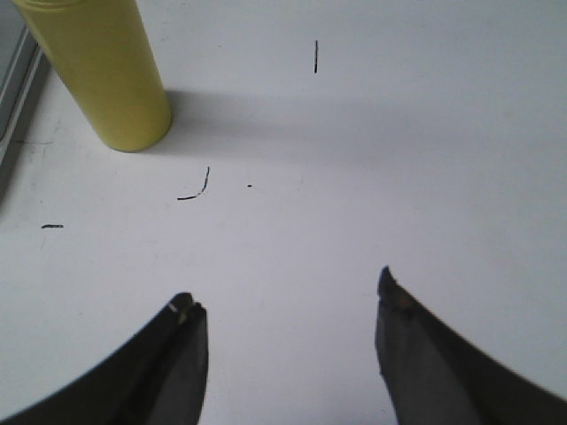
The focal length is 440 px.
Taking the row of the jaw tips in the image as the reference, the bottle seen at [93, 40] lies above it.
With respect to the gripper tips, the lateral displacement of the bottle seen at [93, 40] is 11.0 centimetres left.
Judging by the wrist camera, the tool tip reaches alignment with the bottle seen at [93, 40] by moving up.
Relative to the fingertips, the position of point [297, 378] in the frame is lower.
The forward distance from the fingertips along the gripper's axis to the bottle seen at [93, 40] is 16.7 centimetres.
